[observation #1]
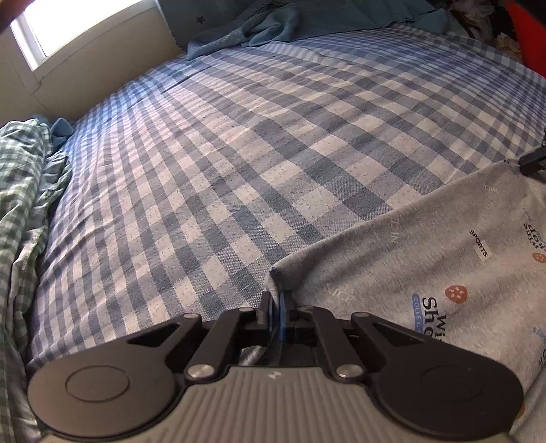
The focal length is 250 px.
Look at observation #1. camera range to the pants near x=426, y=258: 165 mm
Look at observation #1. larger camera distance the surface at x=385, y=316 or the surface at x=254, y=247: the surface at x=254, y=247
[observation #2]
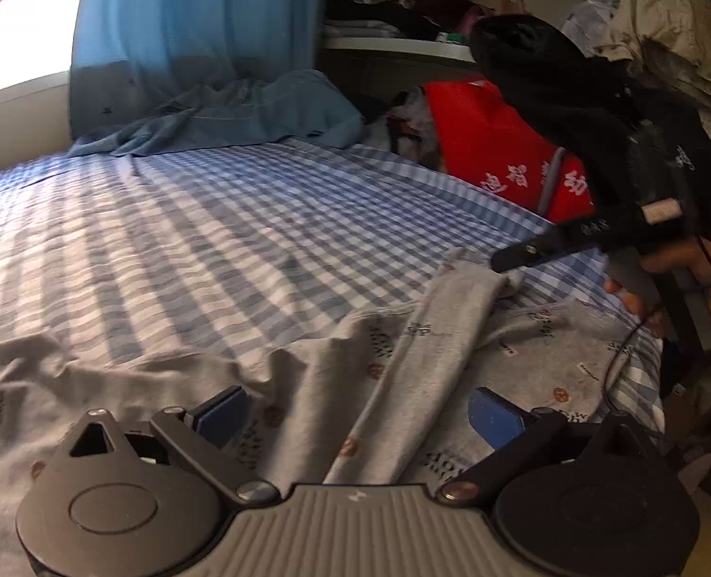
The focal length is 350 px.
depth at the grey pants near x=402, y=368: 255 mm
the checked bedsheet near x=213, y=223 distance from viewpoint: 436 mm
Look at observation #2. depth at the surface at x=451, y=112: 634 mm
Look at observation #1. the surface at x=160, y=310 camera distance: 186 mm
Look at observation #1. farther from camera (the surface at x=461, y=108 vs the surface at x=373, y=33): the surface at x=373, y=33
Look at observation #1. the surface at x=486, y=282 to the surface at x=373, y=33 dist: 714 mm
